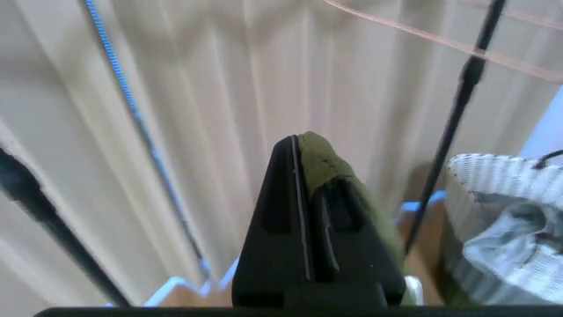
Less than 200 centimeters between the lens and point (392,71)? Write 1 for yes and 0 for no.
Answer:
1
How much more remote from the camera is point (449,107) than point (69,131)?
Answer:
31.6 centimeters, approximately.
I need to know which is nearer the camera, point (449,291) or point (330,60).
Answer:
It's point (330,60).
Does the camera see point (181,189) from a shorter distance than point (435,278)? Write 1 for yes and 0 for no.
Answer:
1
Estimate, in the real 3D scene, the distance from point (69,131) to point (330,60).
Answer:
~60.0 centimeters
